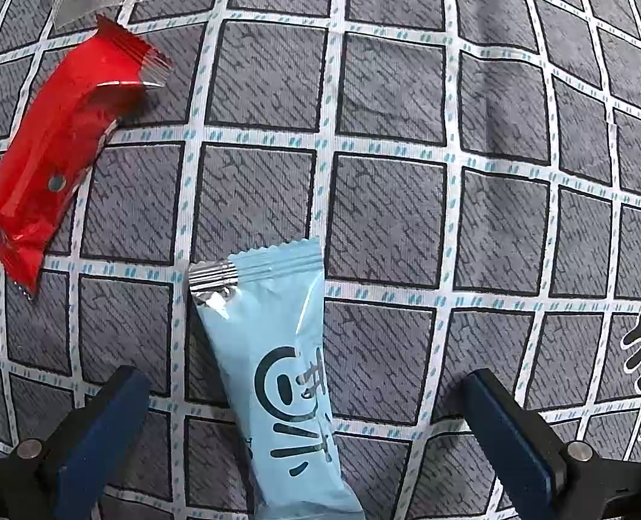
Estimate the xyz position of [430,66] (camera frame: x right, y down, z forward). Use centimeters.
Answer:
(7.4, -12.8, 21.7)

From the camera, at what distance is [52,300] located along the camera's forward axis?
21.5 centimetres

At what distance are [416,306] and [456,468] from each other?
0.131 meters

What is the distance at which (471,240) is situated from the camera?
224 mm

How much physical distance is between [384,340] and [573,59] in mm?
266

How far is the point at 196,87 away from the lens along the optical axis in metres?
0.213

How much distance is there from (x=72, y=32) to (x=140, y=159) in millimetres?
141

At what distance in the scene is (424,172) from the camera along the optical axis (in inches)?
8.60

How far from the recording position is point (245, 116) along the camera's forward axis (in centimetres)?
21.6

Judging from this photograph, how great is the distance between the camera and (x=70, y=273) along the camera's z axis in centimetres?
21.5

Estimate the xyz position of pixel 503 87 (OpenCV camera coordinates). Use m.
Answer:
(0.127, -0.118, 0.216)

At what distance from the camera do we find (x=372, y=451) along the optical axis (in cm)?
22.7

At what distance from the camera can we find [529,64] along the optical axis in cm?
21.2

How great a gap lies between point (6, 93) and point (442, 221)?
0.359 metres

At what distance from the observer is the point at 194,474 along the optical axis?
0.225 m

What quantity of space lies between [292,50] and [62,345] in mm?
261

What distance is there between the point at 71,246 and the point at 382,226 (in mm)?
208

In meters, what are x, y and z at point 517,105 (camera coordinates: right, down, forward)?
(0.136, -0.105, 0.215)
